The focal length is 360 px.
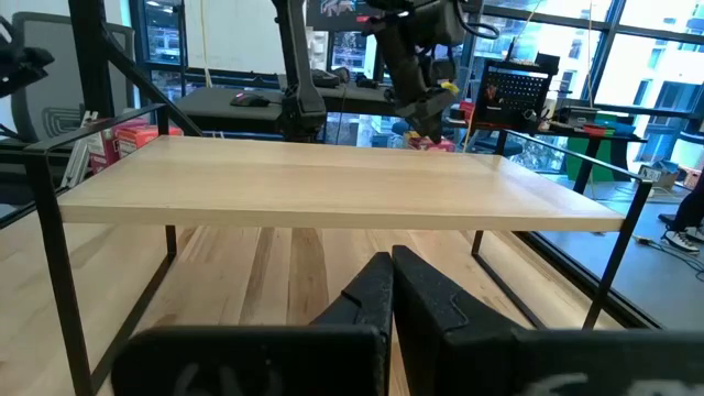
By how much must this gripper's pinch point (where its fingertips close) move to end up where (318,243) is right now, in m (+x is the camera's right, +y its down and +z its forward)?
(-0.067, 0.043, 0.395)

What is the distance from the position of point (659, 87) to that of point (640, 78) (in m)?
0.254

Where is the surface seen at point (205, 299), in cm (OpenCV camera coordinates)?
(-15.9, 10.4, 36.9)

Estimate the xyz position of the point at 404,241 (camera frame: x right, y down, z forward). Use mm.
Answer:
(69, 62, 535)

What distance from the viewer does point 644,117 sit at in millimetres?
3818

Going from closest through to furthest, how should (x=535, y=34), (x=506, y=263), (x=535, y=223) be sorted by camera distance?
(x=535, y=223) → (x=506, y=263) → (x=535, y=34)

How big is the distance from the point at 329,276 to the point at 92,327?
23.4 cm

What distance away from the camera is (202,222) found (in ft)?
0.732

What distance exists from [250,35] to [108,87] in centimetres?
255.7

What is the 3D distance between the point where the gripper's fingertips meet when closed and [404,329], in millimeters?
27

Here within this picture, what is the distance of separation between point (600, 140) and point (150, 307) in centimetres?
316.1

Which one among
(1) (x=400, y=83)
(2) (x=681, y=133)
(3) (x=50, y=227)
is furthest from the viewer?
(2) (x=681, y=133)

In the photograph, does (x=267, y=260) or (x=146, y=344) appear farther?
(x=267, y=260)

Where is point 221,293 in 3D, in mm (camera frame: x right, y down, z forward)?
(-147, 101, 383)

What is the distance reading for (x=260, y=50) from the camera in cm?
295.8

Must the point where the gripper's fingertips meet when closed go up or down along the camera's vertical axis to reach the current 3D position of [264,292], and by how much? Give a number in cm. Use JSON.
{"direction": "down", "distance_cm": 8.3}

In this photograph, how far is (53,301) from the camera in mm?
340

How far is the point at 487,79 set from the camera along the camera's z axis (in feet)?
7.417

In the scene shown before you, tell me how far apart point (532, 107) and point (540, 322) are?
2.341 m

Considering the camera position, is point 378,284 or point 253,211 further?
point 253,211

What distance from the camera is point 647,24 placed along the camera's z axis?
3532mm

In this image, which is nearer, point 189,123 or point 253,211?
point 253,211

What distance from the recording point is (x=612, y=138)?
8.815 ft

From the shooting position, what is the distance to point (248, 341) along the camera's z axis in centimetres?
3.6

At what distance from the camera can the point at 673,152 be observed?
158.47 inches

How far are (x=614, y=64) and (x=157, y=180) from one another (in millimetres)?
4540

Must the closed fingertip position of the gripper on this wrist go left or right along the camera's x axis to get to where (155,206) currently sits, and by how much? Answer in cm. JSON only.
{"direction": "left", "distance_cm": 13.4}
